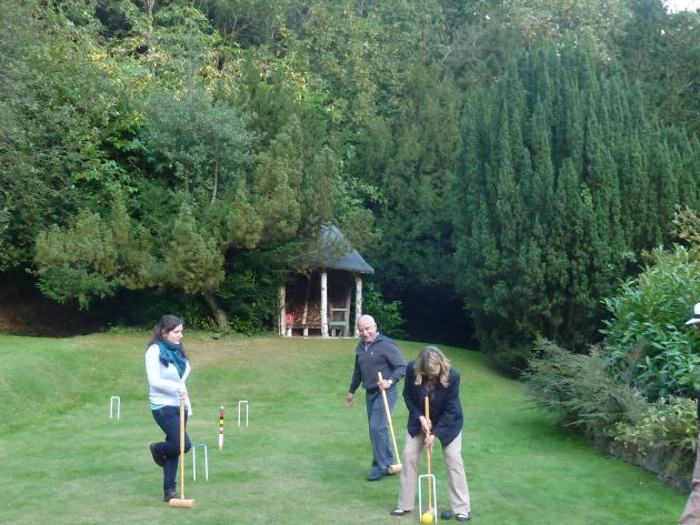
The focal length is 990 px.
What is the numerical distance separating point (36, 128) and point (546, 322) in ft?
45.4

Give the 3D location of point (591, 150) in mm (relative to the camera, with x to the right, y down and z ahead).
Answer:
(5640, -2594, 23320)

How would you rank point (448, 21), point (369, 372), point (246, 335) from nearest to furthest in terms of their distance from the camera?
1. point (369, 372)
2. point (246, 335)
3. point (448, 21)

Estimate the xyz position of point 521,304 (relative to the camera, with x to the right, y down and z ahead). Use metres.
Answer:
(4.04, 1.00, 23.27)

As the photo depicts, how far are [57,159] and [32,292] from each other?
5247 millimetres

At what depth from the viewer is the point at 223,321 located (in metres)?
27.4

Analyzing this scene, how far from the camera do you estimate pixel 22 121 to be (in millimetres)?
25964

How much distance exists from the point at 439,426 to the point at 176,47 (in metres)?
27.5

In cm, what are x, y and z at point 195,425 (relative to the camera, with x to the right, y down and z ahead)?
(-244, 258, 1562)

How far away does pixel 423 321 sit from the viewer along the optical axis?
33390 mm

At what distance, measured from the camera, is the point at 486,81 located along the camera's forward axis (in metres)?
37.4

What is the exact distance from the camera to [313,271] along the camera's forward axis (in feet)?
95.3

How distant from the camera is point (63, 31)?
102 ft

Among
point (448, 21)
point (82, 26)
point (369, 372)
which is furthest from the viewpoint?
point (448, 21)

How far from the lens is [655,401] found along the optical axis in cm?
1358

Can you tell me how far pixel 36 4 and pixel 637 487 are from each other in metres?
24.1

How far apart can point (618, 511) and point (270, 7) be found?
31320 millimetres

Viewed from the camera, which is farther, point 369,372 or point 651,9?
point 651,9

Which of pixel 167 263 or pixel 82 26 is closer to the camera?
pixel 167 263

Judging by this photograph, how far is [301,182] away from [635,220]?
870cm

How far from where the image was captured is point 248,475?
11.4 m

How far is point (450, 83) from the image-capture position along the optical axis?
35.1 metres

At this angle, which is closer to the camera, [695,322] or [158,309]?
[695,322]
